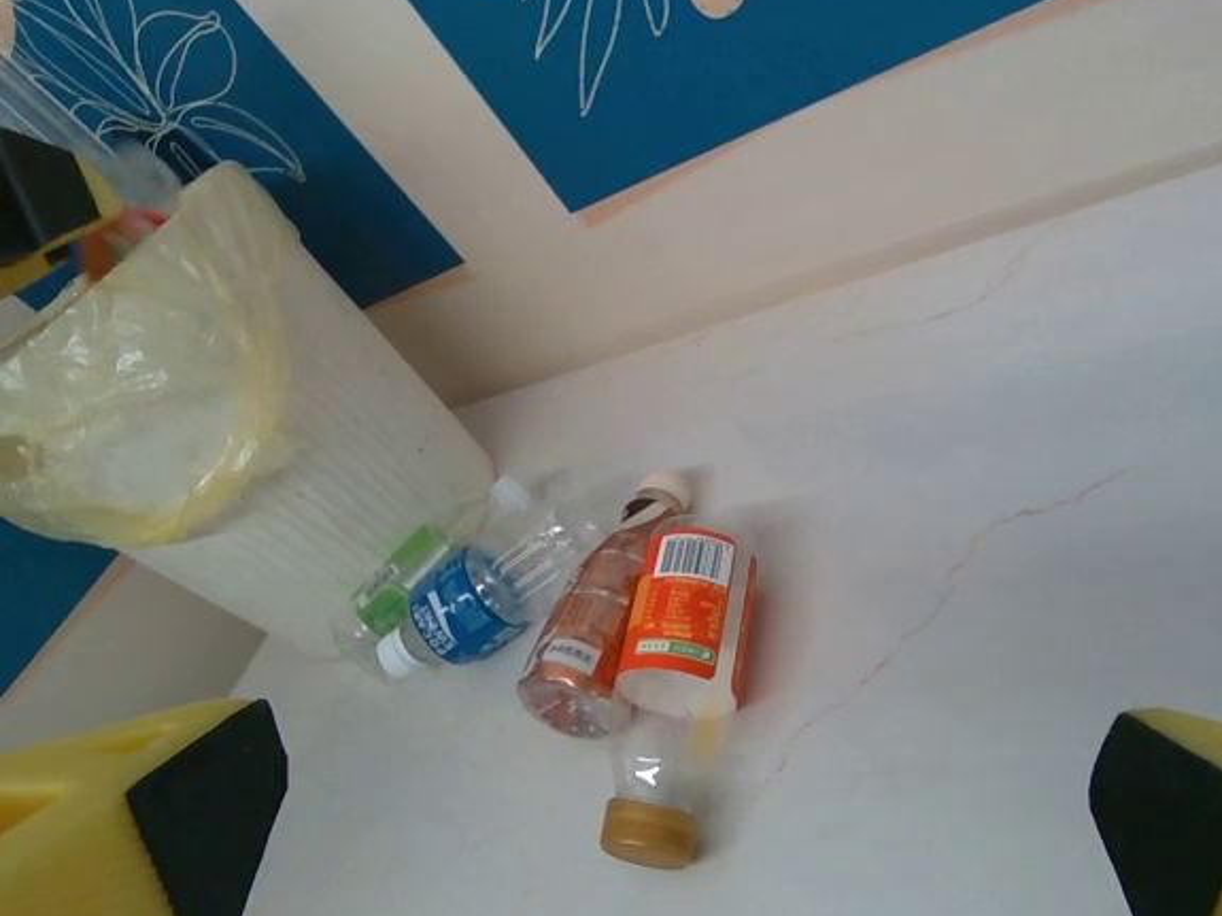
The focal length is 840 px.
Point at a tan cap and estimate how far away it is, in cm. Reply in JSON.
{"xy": [653, 836], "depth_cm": 34.0}
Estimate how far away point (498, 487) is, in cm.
59.2
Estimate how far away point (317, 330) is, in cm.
55.9
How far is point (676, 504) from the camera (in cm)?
50.1
